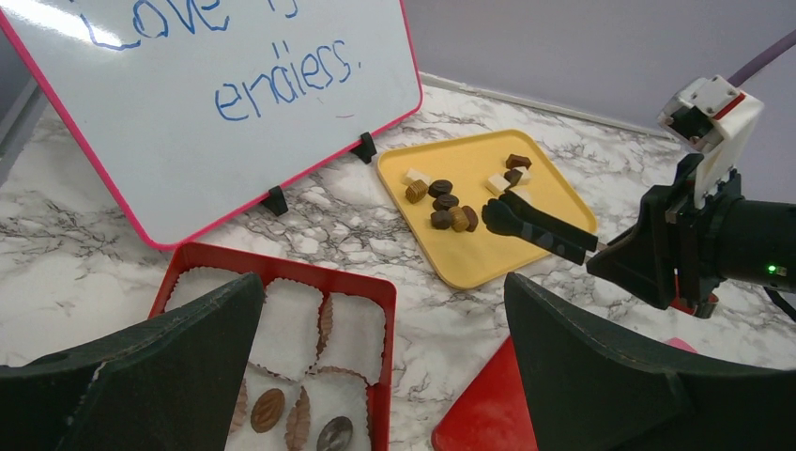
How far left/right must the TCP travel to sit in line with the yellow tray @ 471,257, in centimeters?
9.8cm right

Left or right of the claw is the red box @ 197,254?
left

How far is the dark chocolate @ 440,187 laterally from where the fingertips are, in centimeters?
6.2cm right

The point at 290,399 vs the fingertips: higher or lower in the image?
lower

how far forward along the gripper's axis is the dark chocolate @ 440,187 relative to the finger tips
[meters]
0.315m

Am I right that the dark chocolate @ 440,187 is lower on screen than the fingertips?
no

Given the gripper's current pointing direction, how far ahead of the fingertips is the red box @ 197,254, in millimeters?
140mm

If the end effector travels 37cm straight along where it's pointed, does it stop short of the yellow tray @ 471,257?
no

